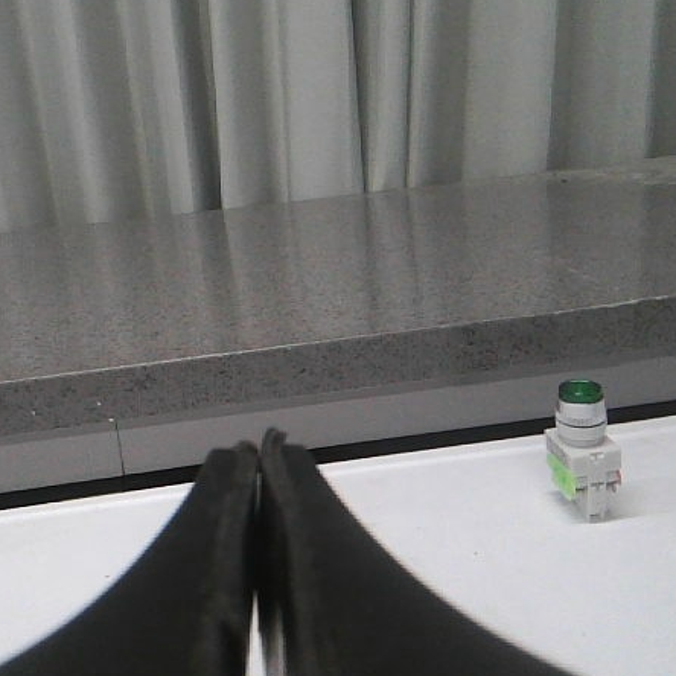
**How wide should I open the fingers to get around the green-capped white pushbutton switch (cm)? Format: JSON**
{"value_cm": 4.0}

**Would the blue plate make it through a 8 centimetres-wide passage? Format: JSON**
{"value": null}

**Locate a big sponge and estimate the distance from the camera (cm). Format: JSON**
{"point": null, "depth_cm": null}

